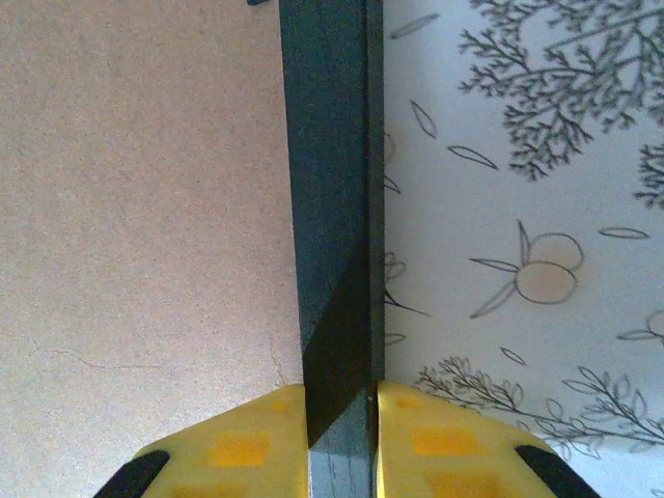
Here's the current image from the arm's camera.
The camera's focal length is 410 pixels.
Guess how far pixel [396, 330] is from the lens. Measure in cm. Approximately 9.3 cm.
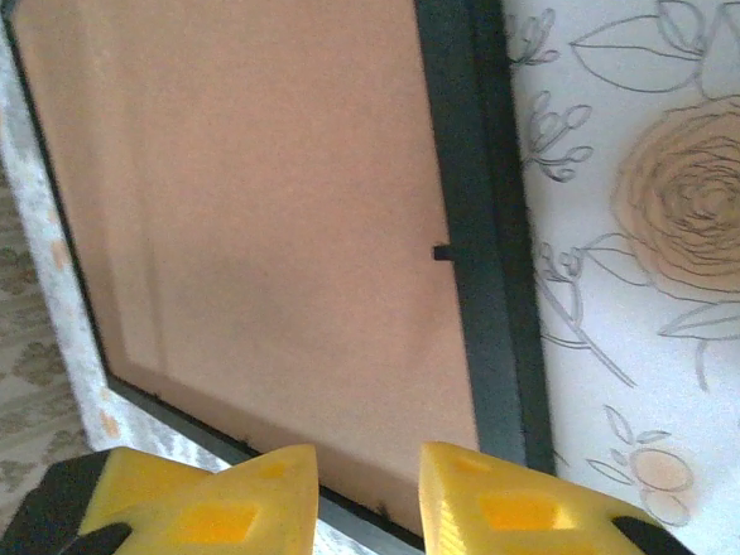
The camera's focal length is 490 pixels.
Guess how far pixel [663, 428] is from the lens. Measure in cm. Approximately 11.6 cm.
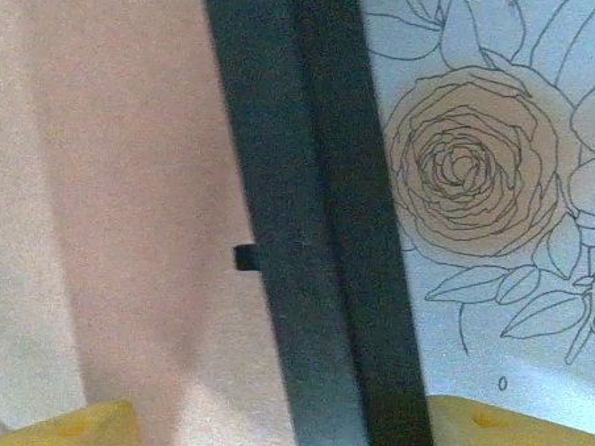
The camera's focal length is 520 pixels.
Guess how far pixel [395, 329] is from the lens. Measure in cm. Approximately 7.7 cm.
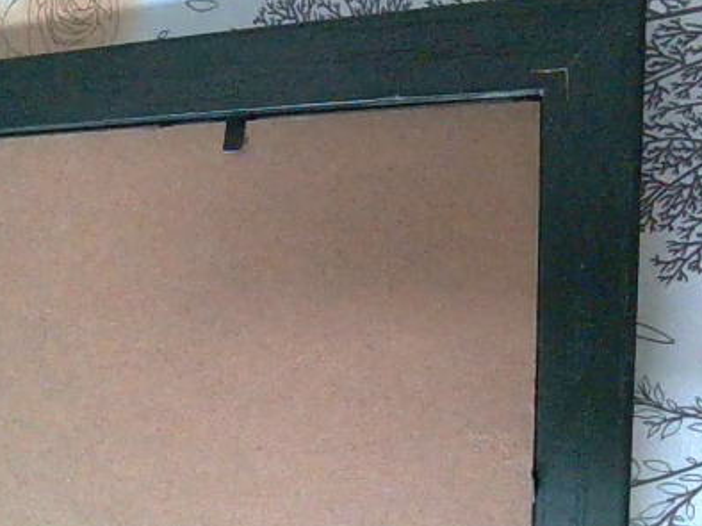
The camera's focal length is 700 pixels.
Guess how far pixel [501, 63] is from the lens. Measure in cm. Approximately 11.8 cm.
